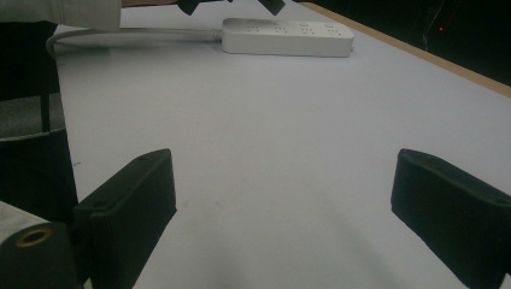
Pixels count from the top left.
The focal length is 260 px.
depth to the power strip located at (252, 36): 37.7 centimeters
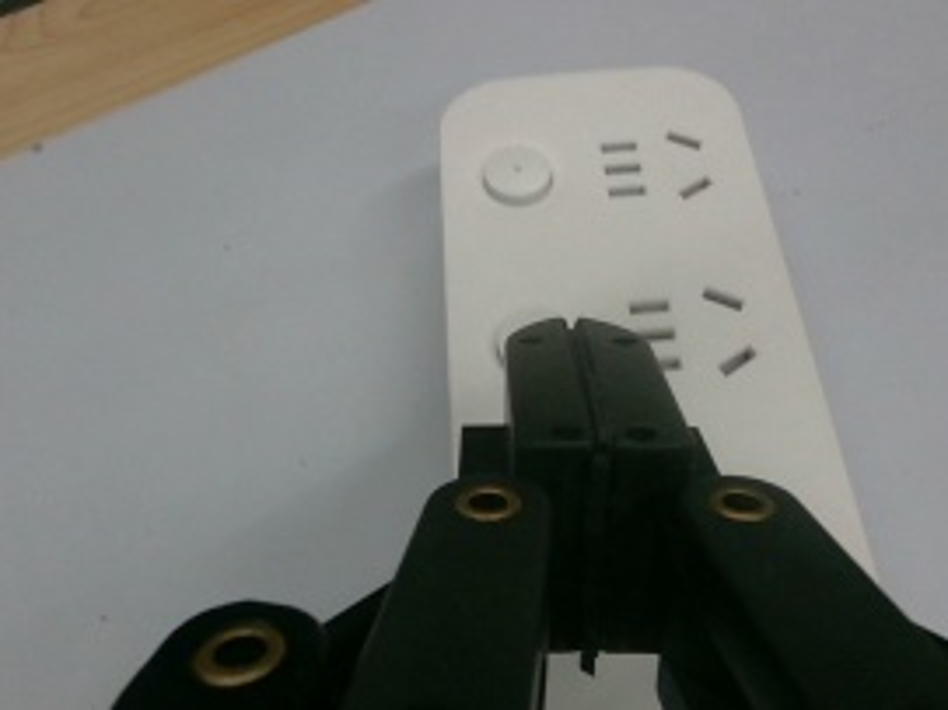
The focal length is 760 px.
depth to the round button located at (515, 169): 16.6 centimeters
